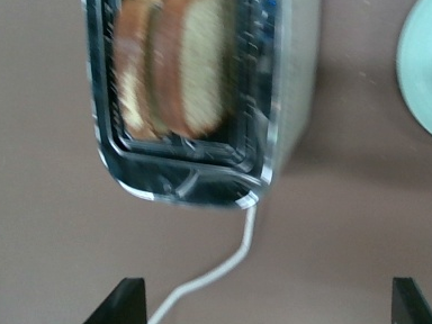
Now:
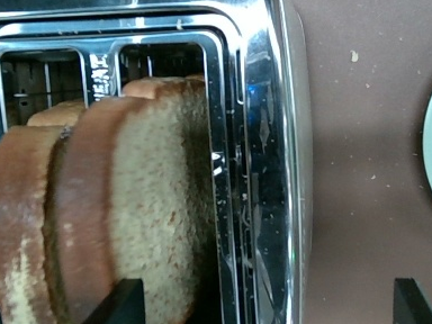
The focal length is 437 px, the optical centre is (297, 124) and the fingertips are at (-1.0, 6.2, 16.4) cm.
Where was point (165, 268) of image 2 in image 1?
[205, 91]
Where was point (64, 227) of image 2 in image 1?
[155, 53]
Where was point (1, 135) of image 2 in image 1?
[115, 3]
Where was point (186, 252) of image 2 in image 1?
[216, 88]
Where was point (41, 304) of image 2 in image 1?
[139, 93]
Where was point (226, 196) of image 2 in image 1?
[243, 57]
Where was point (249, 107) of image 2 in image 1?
[261, 4]
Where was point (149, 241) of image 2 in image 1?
[198, 72]
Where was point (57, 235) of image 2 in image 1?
[150, 57]
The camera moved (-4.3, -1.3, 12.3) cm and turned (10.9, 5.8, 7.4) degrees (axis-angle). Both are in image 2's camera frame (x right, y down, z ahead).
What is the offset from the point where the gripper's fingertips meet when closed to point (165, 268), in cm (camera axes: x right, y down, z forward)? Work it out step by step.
Same point in image 1: (205, 91)
Lens distortion: small
Corrected for the turn = (205, 91) rotated by (-10.9, -5.8, -7.4) degrees = (159, 190)
Disparity in y = 190 - 268 = -78 px
Pixels from centre = 190 - 124 = 66 px
Depth = (focal length * move down - pixels from centre * move ahead) / disparity = (437 * (-1.3) - 66 * 12.3) / (-78) = (-568.1 - 811.8) / (-78) = -1379.9 / (-78) = 17.7 cm
Right of the camera = (x - centre x) * depth / focal length = (165 - 297) * 17.7 / 437 = -5.3 cm
Down from the camera = (y - centre y) * depth / focal length = (268 - 124) * 17.7 / 437 = 5.8 cm
From the fingertips = (right, down, depth) - fingertips = (-5.3, 5.8, 17.7) - (-1.0, 6.2, 16.4) = (-4.3, -0.4, 1.3) cm
Between the fingers? maybe
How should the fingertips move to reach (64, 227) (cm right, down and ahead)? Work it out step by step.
Same point in image 1: (155, 53)
Lens distortion: small
Corrected for the turn = (155, 53) rotated by (-10.9, -5.8, -7.4) degrees = (103, 158)
Disparity in y = 158 - 227 = -69 px
Pixels from centre = 158 - 124 = 34 px
Depth = (focal length * move down - pixels from centre * move ahead) / disparity = (437 * (-1.3) - 34 * 12.3) / (-69) = (-568.1 - 418.2) / (-69) = -986.3 / (-69) = 14.3 cm
Right of the camera = (x - centre x) * depth / focal length = (64 - 297) * 14.3 / 437 = -7.6 cm
Down from the camera = (y - centre y) * depth / focal length = (227 - 124) * 14.3 / 437 = 3.4 cm
From the fingertips = (right, down, depth) - fingertips = (-7.6, 3.4, 14.3) - (-1.0, 6.2, 16.4) = (-6.6, -2.8, -2.1) cm
Between the fingers? no
